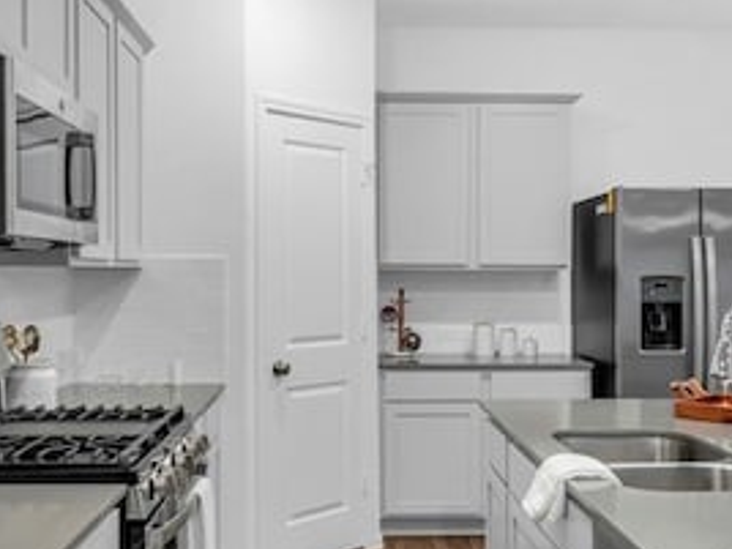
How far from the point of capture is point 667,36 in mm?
4920

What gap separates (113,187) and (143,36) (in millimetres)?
693

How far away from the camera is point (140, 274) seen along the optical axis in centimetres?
356

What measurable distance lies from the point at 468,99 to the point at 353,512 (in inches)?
86.1

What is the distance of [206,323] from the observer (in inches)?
140

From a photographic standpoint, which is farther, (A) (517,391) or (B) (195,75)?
(A) (517,391)

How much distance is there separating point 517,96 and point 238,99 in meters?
1.61

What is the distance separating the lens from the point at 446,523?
4345 mm

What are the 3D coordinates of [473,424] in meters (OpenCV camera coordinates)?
(0.54, 0.76, 4.29)

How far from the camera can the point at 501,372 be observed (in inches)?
168

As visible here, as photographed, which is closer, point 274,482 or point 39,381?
point 39,381

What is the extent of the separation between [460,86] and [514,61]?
1.14 feet

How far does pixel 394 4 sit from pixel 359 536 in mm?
2700

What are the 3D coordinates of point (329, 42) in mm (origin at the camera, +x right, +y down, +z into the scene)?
(-174, -1079, 3923)

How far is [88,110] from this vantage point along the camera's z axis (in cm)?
245

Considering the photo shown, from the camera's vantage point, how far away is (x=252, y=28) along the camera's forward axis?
3.63 meters

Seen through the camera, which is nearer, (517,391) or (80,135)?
(80,135)

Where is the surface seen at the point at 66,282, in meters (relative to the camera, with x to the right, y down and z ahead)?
(-1.21, 0.03, 3.40)

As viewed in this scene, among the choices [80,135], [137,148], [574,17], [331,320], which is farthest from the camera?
[574,17]

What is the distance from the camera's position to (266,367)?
364cm

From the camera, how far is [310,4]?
3849mm

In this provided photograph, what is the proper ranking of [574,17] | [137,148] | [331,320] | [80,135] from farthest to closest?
[574,17] → [331,320] → [137,148] → [80,135]

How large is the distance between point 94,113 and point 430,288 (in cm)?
264
